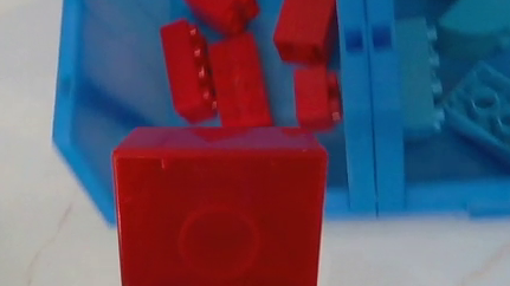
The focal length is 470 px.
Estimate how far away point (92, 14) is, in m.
0.254
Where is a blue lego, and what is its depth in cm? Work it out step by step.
Position in the image: (479, 26)
Opposite edges: (453, 3), (505, 48)
Apparent span = sqrt((505 - 453)^2 + (48 - 3)^2) = 69 px
Real span: about 4.0 cm
Depth = focal length * real span / apparent span = 470 * 4.0 / 69 = 27.2 cm
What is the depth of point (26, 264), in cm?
35.9
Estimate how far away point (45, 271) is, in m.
0.352
